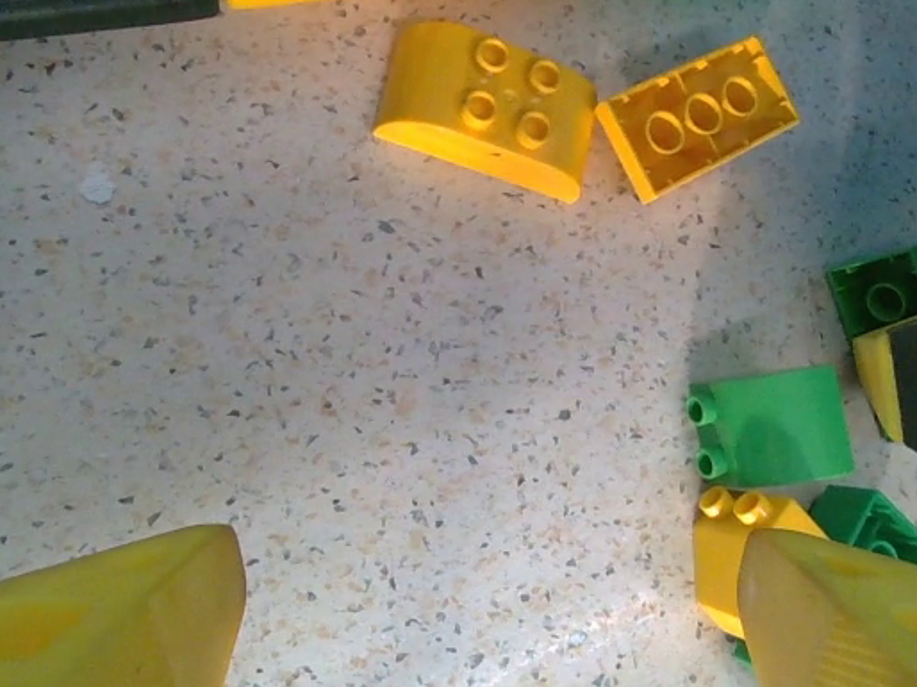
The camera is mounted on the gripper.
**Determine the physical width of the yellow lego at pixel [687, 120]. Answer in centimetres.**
approximately 3 cm

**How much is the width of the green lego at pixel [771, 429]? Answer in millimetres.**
approximately 41 mm

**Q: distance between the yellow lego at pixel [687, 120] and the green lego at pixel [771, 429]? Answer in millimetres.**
approximately 94 mm

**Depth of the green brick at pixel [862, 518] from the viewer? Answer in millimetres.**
approximately 204 mm

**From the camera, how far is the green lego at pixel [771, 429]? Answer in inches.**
approximately 8 in

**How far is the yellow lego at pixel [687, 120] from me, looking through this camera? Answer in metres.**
approximately 0.21 m

